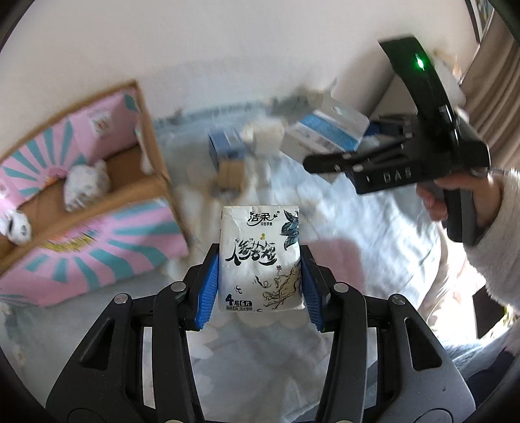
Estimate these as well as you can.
In camera coordinates, the white tissue pack at column 259, row 260 has a depth of 10.6 cm.
The white tissue pack at column 259, row 260 is roughly 4.5 cm across.
